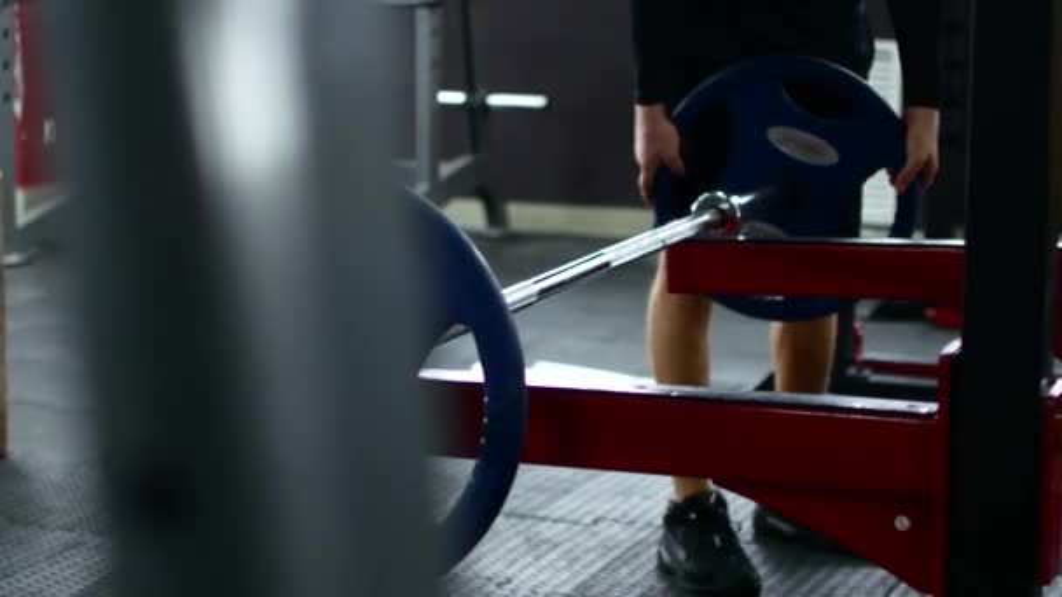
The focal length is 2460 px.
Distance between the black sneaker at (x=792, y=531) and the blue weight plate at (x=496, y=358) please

Approximately 4.4 ft

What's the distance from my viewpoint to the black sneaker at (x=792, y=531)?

Approximately 13.4 ft

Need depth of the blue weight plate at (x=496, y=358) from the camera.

Approximately 9.4 ft

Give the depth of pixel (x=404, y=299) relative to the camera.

Approximately 5.4 ft

